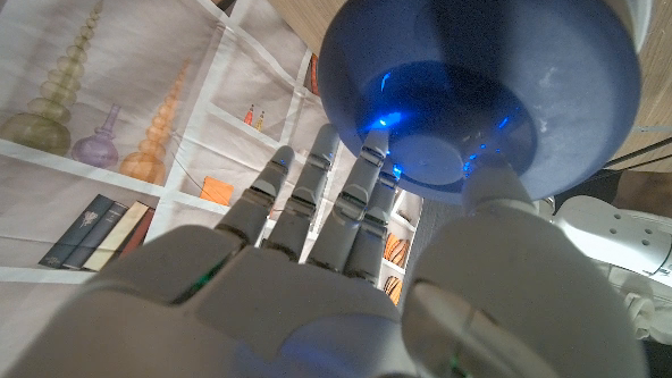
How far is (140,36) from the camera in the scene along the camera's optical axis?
40.2cm

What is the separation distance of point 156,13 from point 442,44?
0.491m

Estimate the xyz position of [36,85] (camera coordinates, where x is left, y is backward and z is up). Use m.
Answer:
(0.375, -0.333, 0.119)

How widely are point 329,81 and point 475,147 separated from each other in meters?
0.076

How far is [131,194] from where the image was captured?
40.3cm

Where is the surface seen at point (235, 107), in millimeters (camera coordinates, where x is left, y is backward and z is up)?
(197, -512, 147)

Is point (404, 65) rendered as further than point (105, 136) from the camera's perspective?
No

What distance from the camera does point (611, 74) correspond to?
0.278ft

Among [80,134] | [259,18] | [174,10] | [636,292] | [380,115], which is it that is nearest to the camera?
[380,115]

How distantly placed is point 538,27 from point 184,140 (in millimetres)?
494

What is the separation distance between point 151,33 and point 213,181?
0.229m

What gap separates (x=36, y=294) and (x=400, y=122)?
0.506m

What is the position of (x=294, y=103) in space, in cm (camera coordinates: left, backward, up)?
(9.7, -61.1, 18.4)

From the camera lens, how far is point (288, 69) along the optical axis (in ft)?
1.961

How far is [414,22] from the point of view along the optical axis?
0.318 feet

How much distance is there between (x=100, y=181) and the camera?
1.237 ft

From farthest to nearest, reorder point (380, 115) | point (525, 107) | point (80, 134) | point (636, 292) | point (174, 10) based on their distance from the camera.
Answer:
point (636, 292) > point (174, 10) > point (80, 134) > point (380, 115) > point (525, 107)

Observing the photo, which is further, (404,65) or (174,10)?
(174,10)

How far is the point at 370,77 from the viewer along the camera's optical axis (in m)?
0.119

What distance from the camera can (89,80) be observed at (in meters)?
0.366

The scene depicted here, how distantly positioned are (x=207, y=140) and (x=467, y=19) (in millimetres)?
482

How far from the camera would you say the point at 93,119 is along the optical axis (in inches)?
14.56
